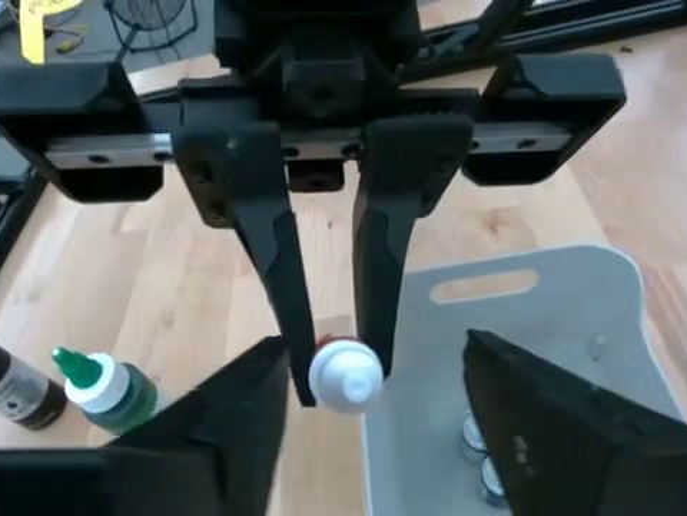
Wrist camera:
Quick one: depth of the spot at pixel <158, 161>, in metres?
0.152 m
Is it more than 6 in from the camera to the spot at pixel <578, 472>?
No
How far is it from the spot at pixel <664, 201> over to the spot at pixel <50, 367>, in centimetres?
47.7 cm
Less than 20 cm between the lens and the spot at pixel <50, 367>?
No
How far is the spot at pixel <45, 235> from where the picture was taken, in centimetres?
45.9 cm
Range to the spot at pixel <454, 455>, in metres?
0.258 m
